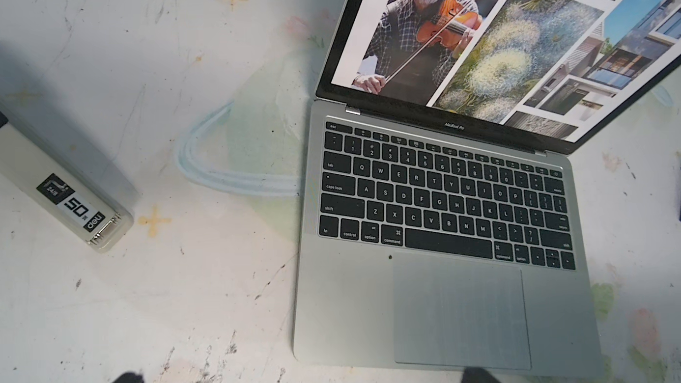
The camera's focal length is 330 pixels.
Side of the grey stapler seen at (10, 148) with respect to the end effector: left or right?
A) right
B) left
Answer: B
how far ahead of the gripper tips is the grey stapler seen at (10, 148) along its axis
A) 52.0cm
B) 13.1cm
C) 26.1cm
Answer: B
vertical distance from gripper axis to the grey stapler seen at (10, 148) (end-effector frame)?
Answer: Up 1.7cm
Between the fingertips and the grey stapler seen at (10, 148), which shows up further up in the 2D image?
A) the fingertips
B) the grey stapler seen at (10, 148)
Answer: B
